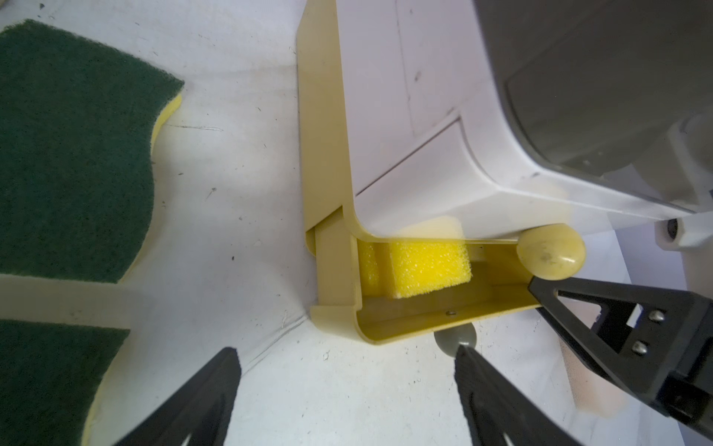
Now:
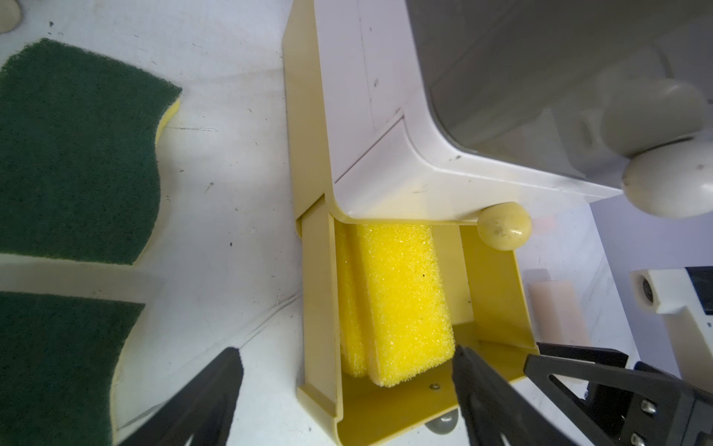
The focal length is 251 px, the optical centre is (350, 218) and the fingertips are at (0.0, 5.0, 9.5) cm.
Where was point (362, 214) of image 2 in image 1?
[388, 233]
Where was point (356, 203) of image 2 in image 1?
[382, 221]
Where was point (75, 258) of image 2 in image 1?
[47, 276]
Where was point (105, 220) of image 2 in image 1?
[87, 231]
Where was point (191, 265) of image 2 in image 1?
[186, 282]
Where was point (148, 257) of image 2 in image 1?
[137, 272]
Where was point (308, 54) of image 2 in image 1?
[326, 50]
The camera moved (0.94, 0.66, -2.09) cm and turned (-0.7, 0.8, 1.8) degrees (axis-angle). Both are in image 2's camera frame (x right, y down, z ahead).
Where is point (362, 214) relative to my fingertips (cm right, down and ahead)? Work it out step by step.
In image 1: (388, 233)
Lens distortion: small
Corrected for the turn = (388, 233) rotated by (0.7, -0.8, -1.8) degrees = (385, 229)
Parallax in x = 385 − 362 = 23 px
Pixels from centre = 385 − 350 = 35 px
Depth = (focal length × move right − pixels from centre × move ahead) ÷ parallax = (251 × 0.94 − 35 × (-2.09)) ÷ 23 = (235.94 − (-73.15)) ÷ 23 = 309.09 ÷ 23 = 13.4 cm
Right of the camera = (x − centre x) × depth ÷ focal length = (362 − 350) × 13.4 ÷ 251 = 0.6 cm
Down from the camera = (y − centre y) × depth ÷ focal length = (214 − 218) × 13.4 ÷ 251 = -0.2 cm
From the fingertips = (right, down, depth) − fingertips = (0.6, -0.2, 13.4) − (0.0, 5.0, 9.5) = (0.6, -5.2, 3.9) cm
Would closing now pinch that exact spot? no
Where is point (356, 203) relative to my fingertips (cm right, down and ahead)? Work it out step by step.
In image 1: (382, 221)
Lens distortion: small
Corrected for the turn = (382, 221) rotated by (0.7, -0.8, -1.8) degrees = (378, 217)
Parallax in x = 378 − 356 = 22 px
Pixels from centre = 378 − 350 = 28 px
Depth = (focal length × move right − pixels from centre × move ahead) ÷ parallax = (251 × 0.94 − 28 × (-2.09)) ÷ 22 = (235.94 − (-58.52)) ÷ 22 = 294.46 ÷ 22 = 13.4 cm
Right of the camera = (x − centre x) × depth ÷ focal length = (356 − 350) × 13.4 ÷ 251 = 0.3 cm
Down from the camera = (y − centre y) × depth ÷ focal length = (203 − 218) × 13.4 ÷ 251 = -0.8 cm
From the fingertips = (right, down, depth) − fingertips = (0.3, -0.8, 13.4) − (0.0, 5.0, 9.5) = (0.3, -5.8, 3.9) cm
Would closing now pinch that exact spot? no
